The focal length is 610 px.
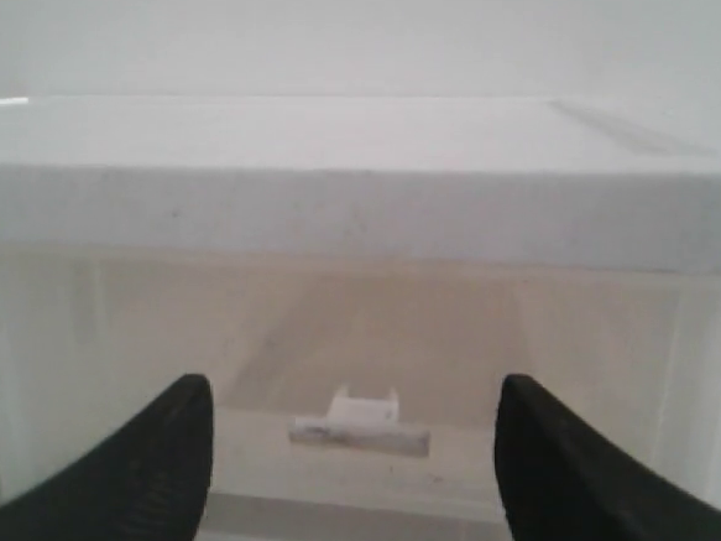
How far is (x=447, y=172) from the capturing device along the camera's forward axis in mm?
110

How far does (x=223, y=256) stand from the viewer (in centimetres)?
12.3

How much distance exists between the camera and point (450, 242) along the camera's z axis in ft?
0.368

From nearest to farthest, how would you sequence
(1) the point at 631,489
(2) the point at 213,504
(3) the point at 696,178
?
(1) the point at 631,489 < (3) the point at 696,178 < (2) the point at 213,504

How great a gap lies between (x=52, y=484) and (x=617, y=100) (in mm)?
335

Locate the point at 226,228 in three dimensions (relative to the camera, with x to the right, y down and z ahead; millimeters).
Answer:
(-26, -8, 120)

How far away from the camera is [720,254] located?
106 mm

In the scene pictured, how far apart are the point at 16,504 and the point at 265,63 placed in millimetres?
327

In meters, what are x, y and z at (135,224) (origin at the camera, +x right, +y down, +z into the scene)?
(-0.045, -0.009, 0.123)

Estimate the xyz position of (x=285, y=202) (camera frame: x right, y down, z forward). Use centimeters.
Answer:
(-1.4, -1.3, 11.6)

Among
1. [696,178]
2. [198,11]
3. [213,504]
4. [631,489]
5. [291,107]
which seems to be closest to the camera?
[631,489]

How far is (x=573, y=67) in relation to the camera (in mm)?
333

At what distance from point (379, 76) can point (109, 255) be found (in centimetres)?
25.7

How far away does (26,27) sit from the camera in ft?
1.270

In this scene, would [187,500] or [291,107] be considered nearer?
[187,500]

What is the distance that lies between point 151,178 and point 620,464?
0.314 ft

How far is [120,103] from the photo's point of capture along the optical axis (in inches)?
13.76

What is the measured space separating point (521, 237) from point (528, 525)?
0.049 m

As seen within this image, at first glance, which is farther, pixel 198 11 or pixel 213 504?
pixel 198 11

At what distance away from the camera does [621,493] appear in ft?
0.256

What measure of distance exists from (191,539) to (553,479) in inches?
2.44

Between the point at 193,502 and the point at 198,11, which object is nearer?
the point at 193,502

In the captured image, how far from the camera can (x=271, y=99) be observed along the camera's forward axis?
35.8 cm
